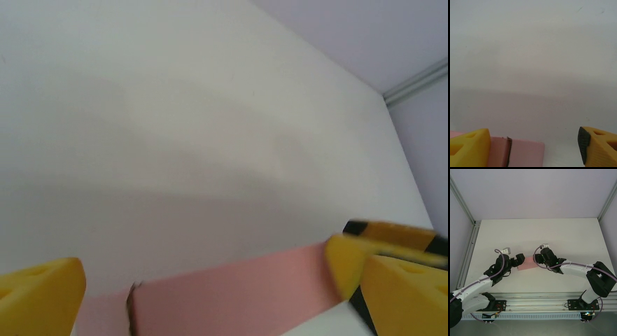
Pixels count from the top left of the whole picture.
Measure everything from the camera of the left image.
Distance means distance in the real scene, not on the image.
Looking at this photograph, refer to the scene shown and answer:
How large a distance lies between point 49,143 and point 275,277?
189 mm

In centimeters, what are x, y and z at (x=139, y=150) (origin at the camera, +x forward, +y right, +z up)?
(25.2, -7.5, 1.6)

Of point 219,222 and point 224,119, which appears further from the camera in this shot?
point 224,119

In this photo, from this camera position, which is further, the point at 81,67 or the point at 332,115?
the point at 332,115

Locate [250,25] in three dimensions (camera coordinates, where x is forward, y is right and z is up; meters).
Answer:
(0.479, 0.052, 0.250)

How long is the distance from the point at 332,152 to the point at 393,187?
210mm

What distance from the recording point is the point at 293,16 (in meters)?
0.551

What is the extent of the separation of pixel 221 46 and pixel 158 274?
1.052 feet

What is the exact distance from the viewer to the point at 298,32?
585 mm

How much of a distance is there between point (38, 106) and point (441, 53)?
839 millimetres

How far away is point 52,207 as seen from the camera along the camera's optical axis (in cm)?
19.3

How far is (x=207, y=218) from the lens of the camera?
0.878 ft

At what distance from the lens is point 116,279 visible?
7.83 inches

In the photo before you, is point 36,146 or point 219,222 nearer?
point 36,146

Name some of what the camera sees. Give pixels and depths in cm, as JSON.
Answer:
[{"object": "box", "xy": [232, 291], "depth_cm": 12.1}]

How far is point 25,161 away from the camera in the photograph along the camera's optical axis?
0.636 feet

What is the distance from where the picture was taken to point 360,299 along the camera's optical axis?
0.434 ft

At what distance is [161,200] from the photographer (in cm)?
24.6
